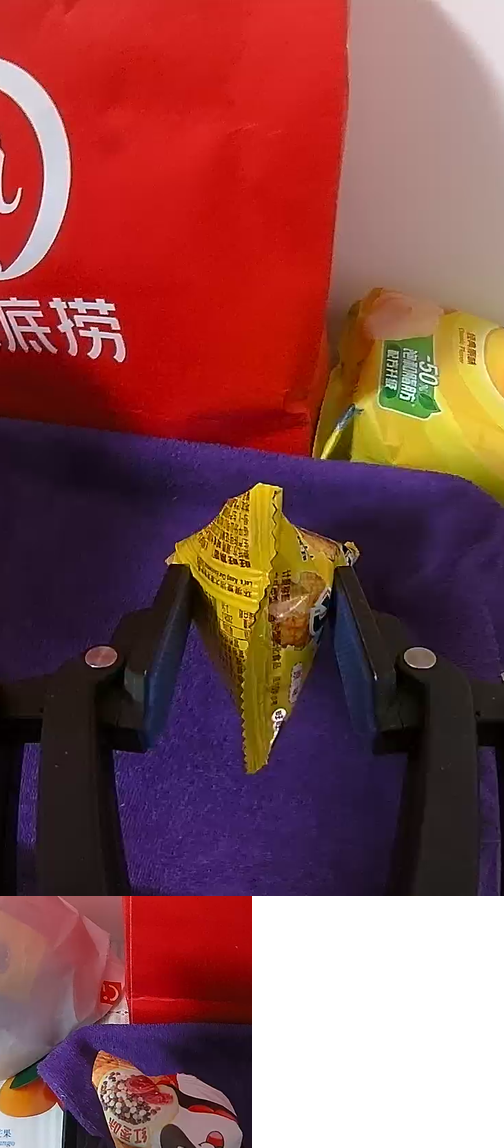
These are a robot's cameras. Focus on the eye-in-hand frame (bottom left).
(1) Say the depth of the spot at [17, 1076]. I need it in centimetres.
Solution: 18 centimetres, roughly.
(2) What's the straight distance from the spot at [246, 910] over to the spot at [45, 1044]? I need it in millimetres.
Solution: I get 129 millimetres.
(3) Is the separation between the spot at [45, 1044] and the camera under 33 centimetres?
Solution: yes
